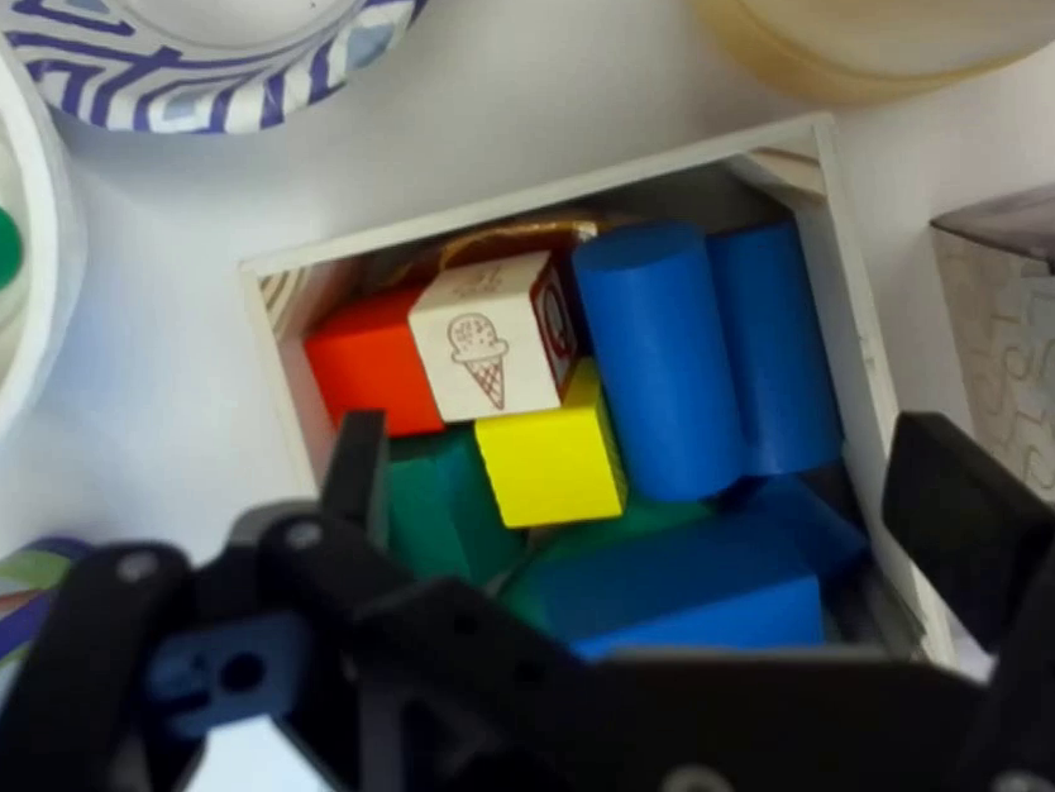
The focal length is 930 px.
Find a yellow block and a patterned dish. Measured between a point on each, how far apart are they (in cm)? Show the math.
Yellow block: pixel (552, 461), depth ≈ 21.4 cm
Patterned dish: pixel (130, 75), depth ≈ 24.5 cm
Gap across the image ≈ 14.6 cm
Depth gap = 24.5 − 21.4 = 3.1 cm
Distance = √(gap across the image² + depth gap²) = √(14.6² + 3.1²) = 14.9 cm
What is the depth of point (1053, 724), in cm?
7.6
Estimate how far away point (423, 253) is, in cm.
24.7
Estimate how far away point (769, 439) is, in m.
0.21
